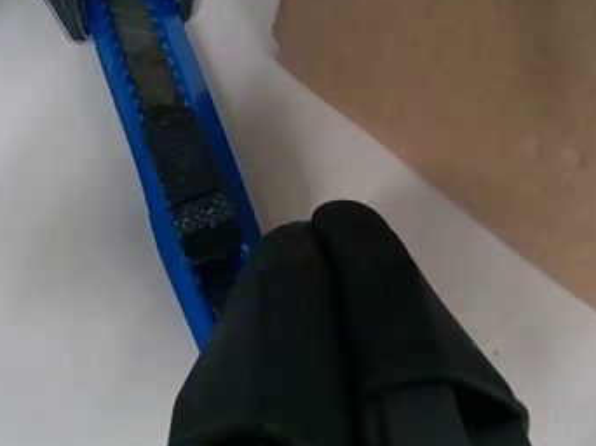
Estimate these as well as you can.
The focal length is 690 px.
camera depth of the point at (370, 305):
0.069 metres.
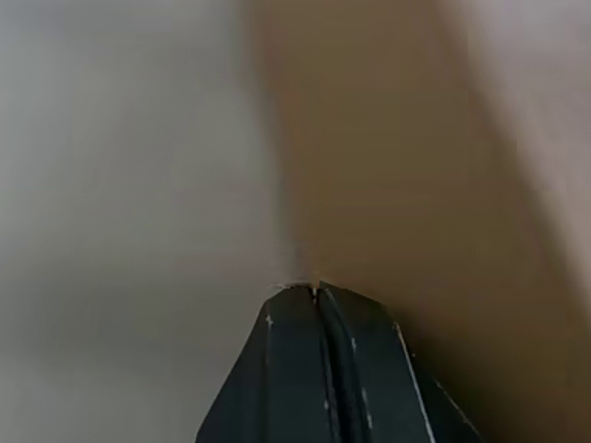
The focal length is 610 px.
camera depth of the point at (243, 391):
0.065 metres.
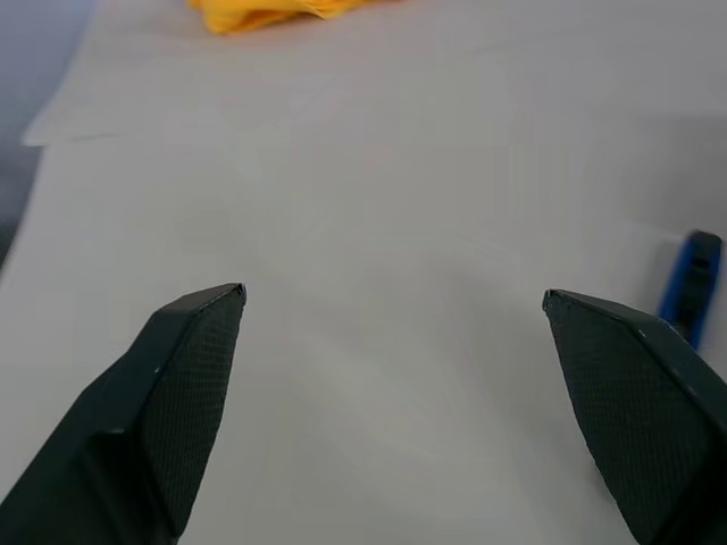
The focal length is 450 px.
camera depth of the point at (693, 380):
0.062 metres.
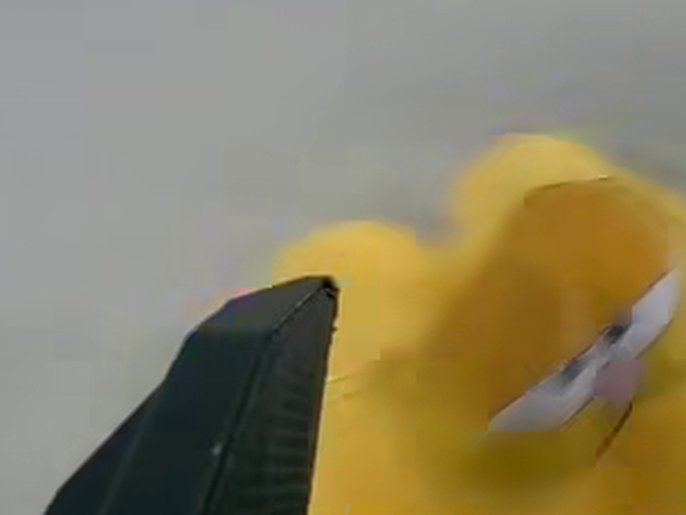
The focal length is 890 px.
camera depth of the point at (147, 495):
0.065 metres.
